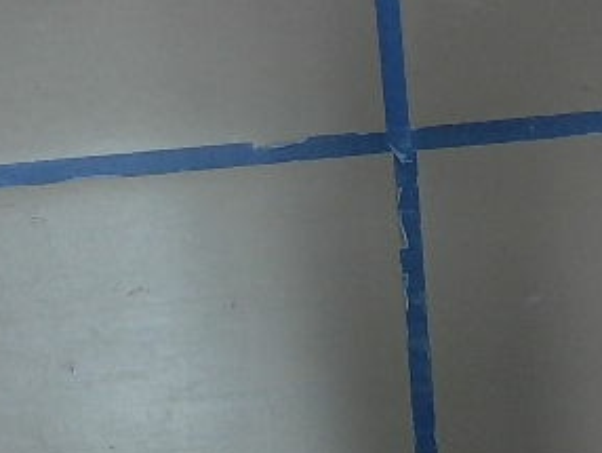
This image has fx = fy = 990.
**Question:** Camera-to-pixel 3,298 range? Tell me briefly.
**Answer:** 434 millimetres.

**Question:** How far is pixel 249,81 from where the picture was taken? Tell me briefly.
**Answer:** 416 millimetres.

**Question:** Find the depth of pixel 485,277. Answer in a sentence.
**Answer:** The depth is 434 millimetres.

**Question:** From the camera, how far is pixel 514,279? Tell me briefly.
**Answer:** About 435 millimetres.

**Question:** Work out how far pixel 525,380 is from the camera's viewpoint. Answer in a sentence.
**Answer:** It's about 445 millimetres away.

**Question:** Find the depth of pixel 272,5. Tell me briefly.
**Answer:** Approximately 410 millimetres.

